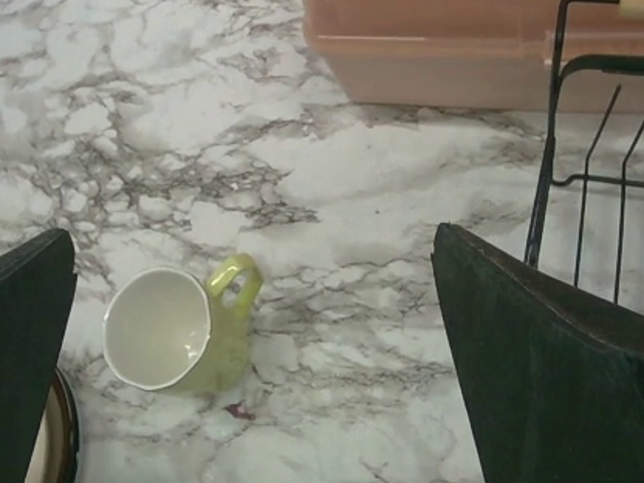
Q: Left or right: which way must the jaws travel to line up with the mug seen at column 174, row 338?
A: left
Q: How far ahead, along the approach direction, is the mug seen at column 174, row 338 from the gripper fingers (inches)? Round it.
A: 4
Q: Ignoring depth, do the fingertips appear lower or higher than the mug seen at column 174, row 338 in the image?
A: higher
